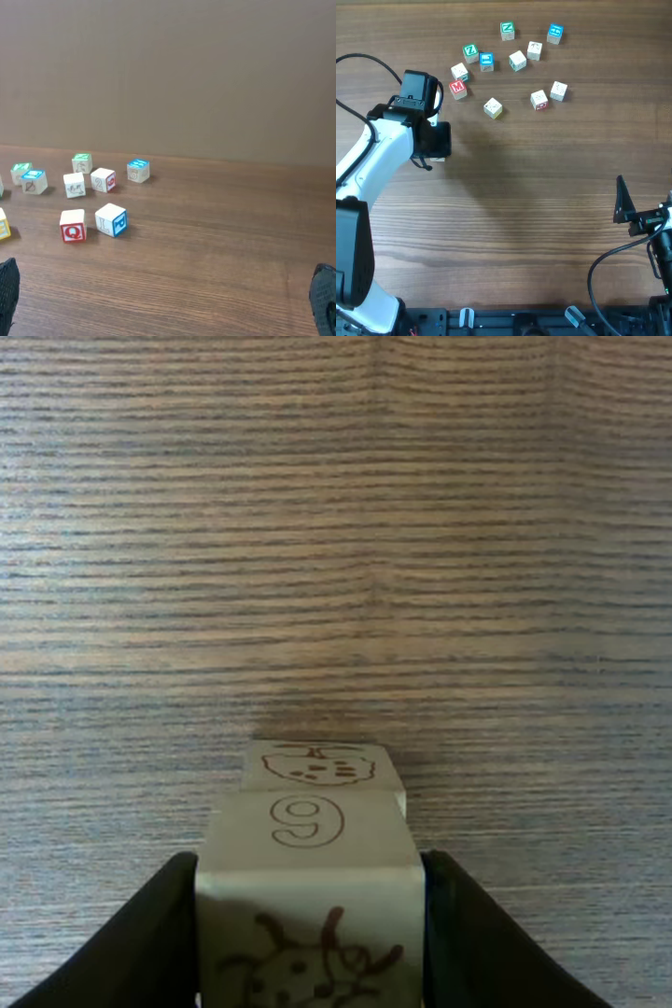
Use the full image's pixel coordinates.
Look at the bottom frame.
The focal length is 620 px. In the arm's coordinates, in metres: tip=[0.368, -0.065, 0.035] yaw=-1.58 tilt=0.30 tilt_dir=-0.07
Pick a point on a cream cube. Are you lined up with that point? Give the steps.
Cream cube: pixel (311, 892)
Spot straight below the gripper: (309, 884)
Gap right in the image ≈ 0.000 m
Gap up in the image ≈ 0.007 m
Image right, in the arm's axes = (cos(yaw), sin(yaw)) = (cos(-1.58), sin(-1.58)) = (-0.009, -1.000)
Image up, in the arm's axes = (-sin(yaw), cos(yaw)) = (1.000, -0.009)
Move = gap right * image right + gap up * image up = 0.000 * (-0.009, -1.000) + 0.007 * (1.000, -0.009) = (0.007, 0.000) m
Target = tip + move = (0.368, -0.065) + (0.007, 0.000) = (0.375, -0.065) m
Distance to move = sqrt(0.007^2 + 0.000^2) = 0.007 m
Lined up (within 0.02 m)? 0.007 < 0.02, so yes
